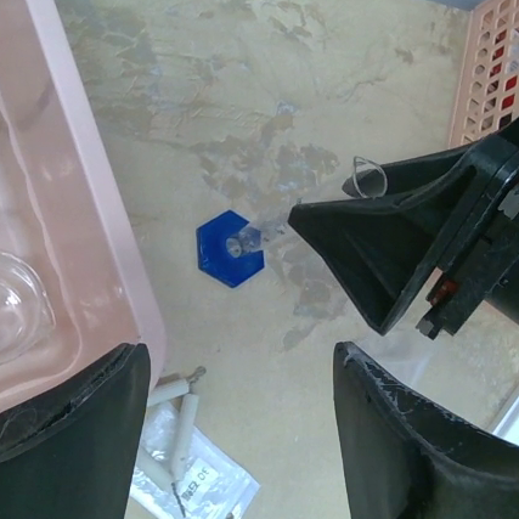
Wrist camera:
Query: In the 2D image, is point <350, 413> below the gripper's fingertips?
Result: yes
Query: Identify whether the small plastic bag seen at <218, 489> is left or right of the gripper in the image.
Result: left
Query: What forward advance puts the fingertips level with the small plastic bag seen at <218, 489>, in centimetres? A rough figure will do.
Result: 5 cm
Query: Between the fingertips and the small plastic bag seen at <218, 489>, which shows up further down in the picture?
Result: the small plastic bag seen at <218, 489>
